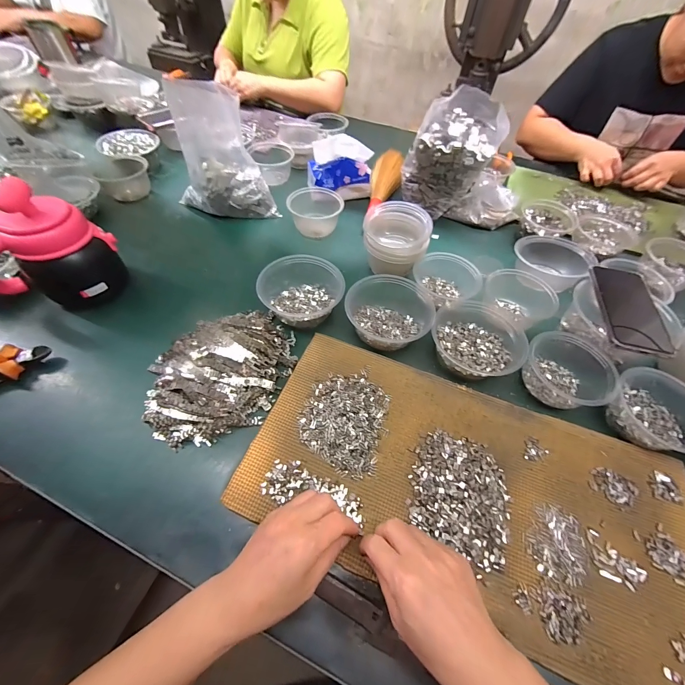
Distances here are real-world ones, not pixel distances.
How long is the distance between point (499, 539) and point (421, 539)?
11.8 centimetres

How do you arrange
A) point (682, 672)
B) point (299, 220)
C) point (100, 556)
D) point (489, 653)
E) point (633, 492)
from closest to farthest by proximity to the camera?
point (489, 653) → point (682, 672) → point (633, 492) → point (299, 220) → point (100, 556)

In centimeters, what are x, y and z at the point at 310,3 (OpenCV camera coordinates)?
(-9.0, -95.9, 83.8)

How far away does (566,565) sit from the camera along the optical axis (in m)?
0.32

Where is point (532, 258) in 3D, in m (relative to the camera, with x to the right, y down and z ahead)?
(0.392, -0.173, 0.610)

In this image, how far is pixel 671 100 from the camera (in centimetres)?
73.8

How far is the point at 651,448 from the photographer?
0.38m

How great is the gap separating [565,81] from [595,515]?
1.04 meters

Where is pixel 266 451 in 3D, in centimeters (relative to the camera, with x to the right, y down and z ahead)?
(-9.4, 13.6, 36.8)

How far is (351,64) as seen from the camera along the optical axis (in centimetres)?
152.7

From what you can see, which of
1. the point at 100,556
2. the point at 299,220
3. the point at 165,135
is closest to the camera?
the point at 299,220

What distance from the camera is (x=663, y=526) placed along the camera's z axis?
13.40 inches

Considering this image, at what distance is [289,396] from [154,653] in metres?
0.26

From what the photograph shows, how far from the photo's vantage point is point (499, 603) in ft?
0.96

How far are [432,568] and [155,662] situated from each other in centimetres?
22.7

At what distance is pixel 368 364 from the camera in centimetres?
45.4

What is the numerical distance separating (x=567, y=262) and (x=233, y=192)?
0.69m

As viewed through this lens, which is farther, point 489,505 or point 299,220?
point 299,220

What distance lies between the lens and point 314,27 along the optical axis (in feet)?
2.81

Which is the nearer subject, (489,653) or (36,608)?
(489,653)

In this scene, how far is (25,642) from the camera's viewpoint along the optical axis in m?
0.77

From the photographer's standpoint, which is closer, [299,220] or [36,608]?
[299,220]

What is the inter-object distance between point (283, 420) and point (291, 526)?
5.66 inches
